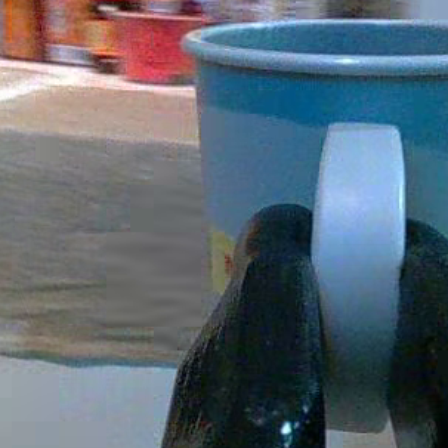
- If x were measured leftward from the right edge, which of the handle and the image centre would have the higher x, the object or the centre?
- The centre
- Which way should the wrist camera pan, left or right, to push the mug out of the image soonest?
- Left
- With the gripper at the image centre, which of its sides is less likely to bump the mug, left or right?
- Left
